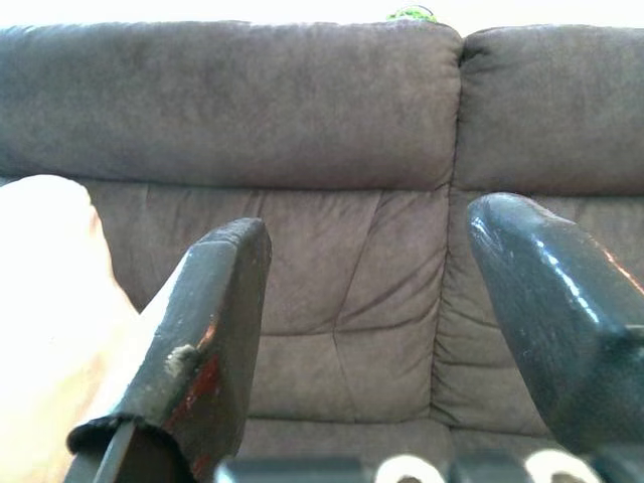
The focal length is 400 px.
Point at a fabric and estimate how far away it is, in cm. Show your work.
Position in the image: (323, 106)
Edge pixels: (230, 22), (230, 186)
Size in the image = 186 − 22 = 164 px
Actual size ≈ 19.9 cm
Distance from the camera = focal length × actual size ÷ size in the image = 400 × 19.9 ÷ 164 = 48.5 cm
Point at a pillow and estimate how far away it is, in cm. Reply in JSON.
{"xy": [65, 311], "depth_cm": 34.3}
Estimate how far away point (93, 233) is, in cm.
42.3
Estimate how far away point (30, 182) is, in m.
0.392
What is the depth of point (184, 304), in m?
0.062
